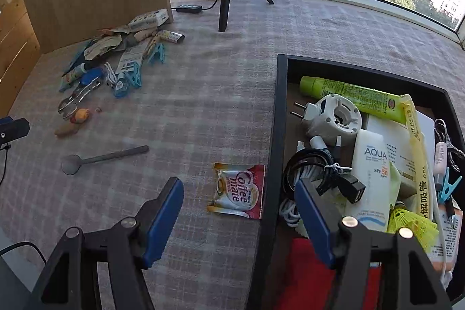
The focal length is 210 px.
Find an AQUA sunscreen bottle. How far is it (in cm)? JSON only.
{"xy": [372, 171], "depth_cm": 16.5}
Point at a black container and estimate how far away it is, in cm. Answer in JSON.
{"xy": [280, 118], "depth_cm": 22.0}
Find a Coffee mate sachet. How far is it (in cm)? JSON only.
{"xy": [237, 189], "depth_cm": 22.9}
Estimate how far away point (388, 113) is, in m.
0.21
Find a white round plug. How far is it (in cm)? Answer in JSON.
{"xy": [334, 117], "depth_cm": 21.3}
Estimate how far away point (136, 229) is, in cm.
6.8
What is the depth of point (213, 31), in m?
0.38
